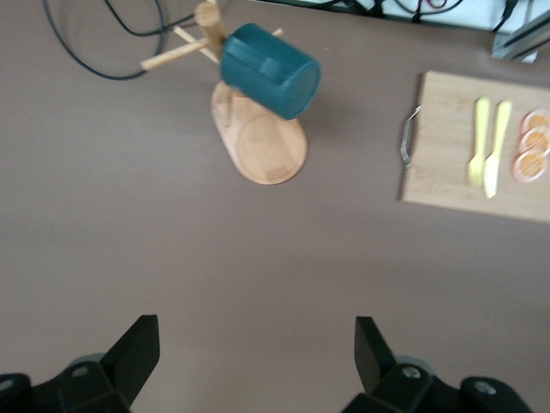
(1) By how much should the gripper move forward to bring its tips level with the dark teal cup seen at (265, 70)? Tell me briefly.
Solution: Approximately 8.4 in.
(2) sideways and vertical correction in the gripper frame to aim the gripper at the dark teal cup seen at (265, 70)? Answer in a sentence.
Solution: Move the gripper 0.1 in left and 7.7 in up.
